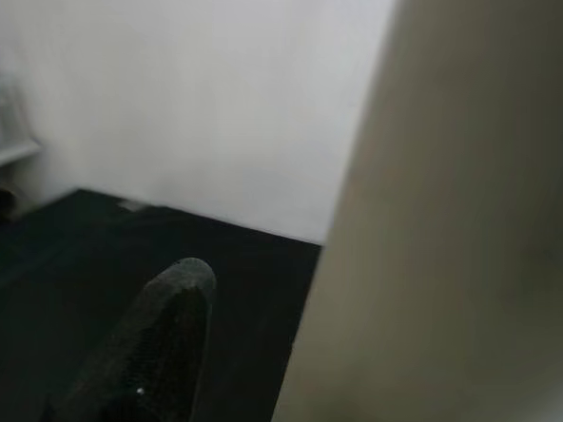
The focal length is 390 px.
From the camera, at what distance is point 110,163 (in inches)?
32.95

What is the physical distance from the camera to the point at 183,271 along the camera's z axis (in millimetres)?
88

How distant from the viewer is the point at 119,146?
2.649ft

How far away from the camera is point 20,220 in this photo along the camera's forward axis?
80.1 centimetres

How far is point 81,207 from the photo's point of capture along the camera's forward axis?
2.748 feet

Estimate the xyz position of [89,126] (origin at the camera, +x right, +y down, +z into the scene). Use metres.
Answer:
(-0.407, -0.179, 0.818)

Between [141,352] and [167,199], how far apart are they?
0.777 metres

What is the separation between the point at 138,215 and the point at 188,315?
788 millimetres

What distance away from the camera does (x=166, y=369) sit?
0.071 metres

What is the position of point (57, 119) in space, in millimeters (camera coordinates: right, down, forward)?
(-495, -203, 850)

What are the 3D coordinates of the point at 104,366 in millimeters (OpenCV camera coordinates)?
(-29, 26, 64)

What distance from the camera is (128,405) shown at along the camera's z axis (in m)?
0.063

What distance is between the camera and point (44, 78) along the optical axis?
0.816 m

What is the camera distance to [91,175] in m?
0.880
